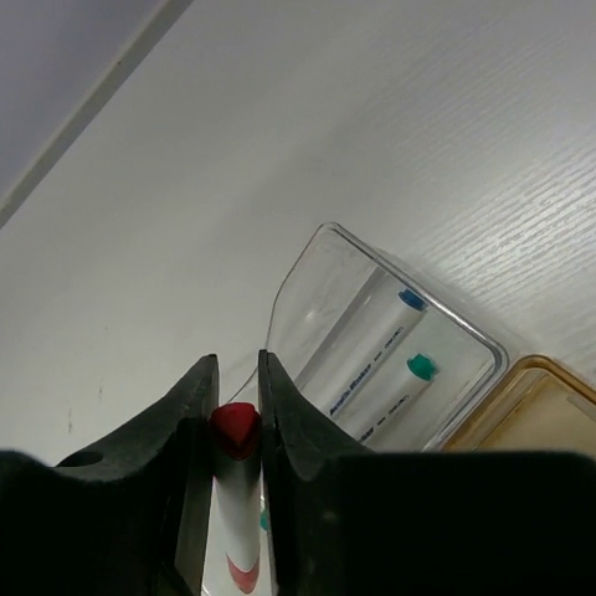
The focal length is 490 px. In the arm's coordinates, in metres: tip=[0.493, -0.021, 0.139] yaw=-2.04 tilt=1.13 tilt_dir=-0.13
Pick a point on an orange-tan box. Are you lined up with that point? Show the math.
Orange-tan box: pixel (551, 410)
Going straight down, the gripper lands at: (371, 366)
Offset right in the image ≈ 0.073 m
Offset up in the image ≈ -0.019 m
Image right, in the arm's axes = (cos(yaw), sin(yaw)) = (cos(-2.04), sin(-2.04)) = (-0.452, -0.892)
Image up, in the arm's axes = (-sin(yaw), cos(yaw)) = (0.892, -0.452)
Move = offset right × image right + offset up × image up = 0.073 × (-0.452, -0.892) + (-0.019) × (0.892, -0.452) = (-0.050, -0.057) m
New position = tip + move = (0.493, -0.021) + (-0.050, -0.057) = (0.443, -0.078) m
Length of the move = √((-0.050)² + (-0.057)²) = 0.076 m
Lined up (within 0.02 m)? 0.076 ≥ 0.02, so no
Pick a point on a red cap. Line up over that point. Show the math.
Red cap: pixel (235, 428)
Going straight down, the gripper lands at: (371, 366)
Offset right in the image ≈ 0.021 m (as if seen from straight overhead; perspective puts the point's pixel left of the landing spot)
Offset up in the image ≈ -0.015 m
Image right, in the arm's axes = (cos(yaw), sin(yaw)) = (cos(-2.04), sin(-2.04)) = (-0.452, -0.892)
Image up, in the arm's axes = (-sin(yaw), cos(yaw)) = (0.892, -0.452)
Move = offset right × image right + offset up × image up = 0.021 × (-0.452, -0.892) + (-0.015) × (0.892, -0.452) = (-0.023, -0.012) m
New position = tip + move = (0.493, -0.021) + (-0.023, -0.012) = (0.470, -0.033) m
Length of the move = √((-0.023)² + (-0.012)²) = 0.026 m
Lined up already (within 0.02 m)? 0.026 ≥ 0.02, so no
